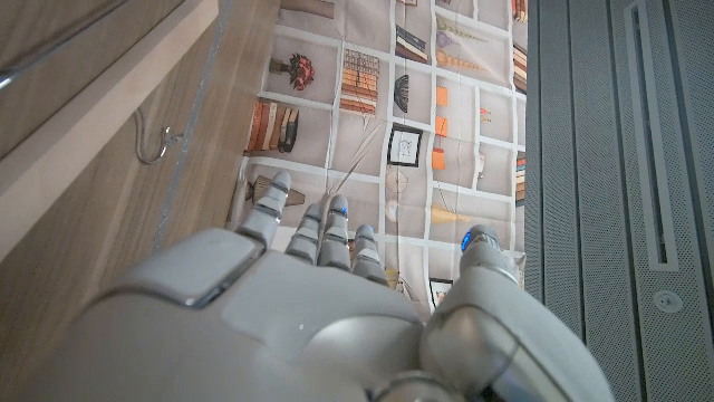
Query: Compute the depth of the spot at pixel (206, 160) in camera coordinates. Use millimeters.
Result: Around 392 millimeters
Query: How far is the spot at pixel (224, 65) from me, looking through this camera? Use millimeters.
Result: Around 393 millimeters
Query: Tell me how far into the scene the spot at pixel (74, 50) sits, measured from the camera. Use millimeters.
Result: Around 160 millimeters
Query: checking depth order, the spot at pixel (148, 136) or the spot at pixel (231, 195) nearer the camera?
Result: The spot at pixel (148, 136)
